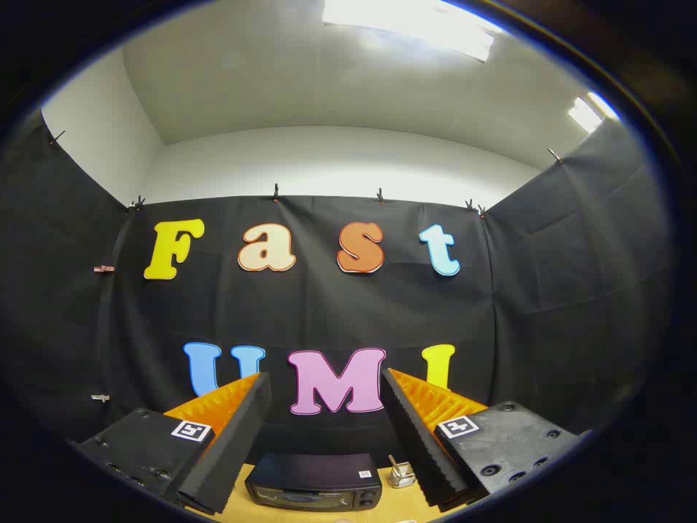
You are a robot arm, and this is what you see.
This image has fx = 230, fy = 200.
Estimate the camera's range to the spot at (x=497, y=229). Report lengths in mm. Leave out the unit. 975
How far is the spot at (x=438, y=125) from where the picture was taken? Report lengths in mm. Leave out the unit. 1551
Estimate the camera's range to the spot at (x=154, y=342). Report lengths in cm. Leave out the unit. 59.7
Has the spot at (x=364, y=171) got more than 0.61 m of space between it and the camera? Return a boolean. true
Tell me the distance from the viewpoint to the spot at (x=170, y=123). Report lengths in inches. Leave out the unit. 46.2
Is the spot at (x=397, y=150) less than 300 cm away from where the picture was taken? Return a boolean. true
